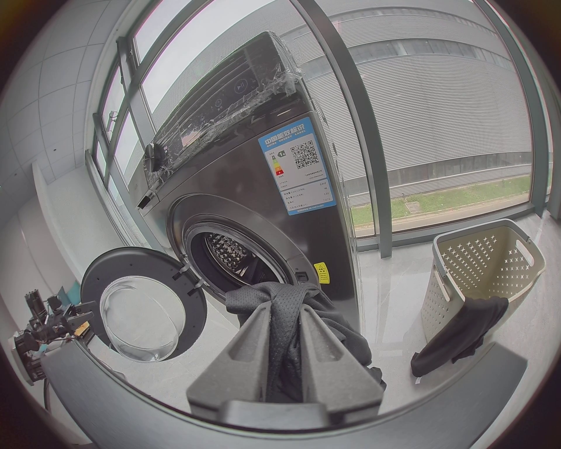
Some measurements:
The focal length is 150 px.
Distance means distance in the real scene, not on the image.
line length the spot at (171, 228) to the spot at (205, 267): 169 millimeters.
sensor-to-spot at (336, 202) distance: 183 millimeters.
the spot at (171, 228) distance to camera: 371 millimeters.
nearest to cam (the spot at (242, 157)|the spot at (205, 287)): The spot at (242, 157).
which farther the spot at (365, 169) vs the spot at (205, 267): The spot at (365, 169).
